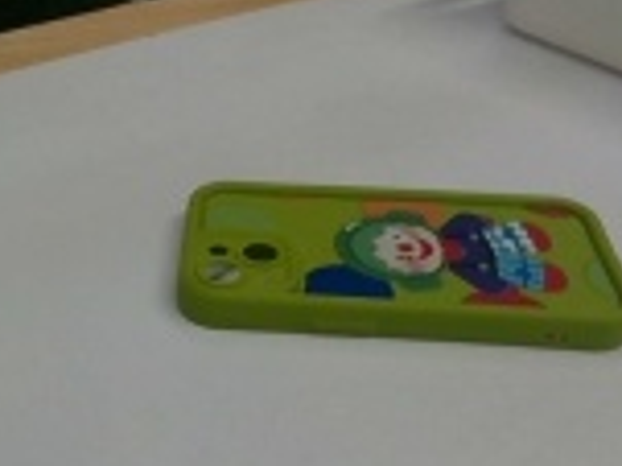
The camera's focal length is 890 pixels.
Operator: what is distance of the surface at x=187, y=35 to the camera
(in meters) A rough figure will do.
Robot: Approximately 0.50 m.
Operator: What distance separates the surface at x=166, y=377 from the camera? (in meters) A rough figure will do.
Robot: Looks like 0.27 m.
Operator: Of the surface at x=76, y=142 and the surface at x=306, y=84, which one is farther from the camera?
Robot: Looks like the surface at x=306, y=84.
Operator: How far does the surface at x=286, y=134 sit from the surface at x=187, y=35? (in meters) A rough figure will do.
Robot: About 0.12 m apart.
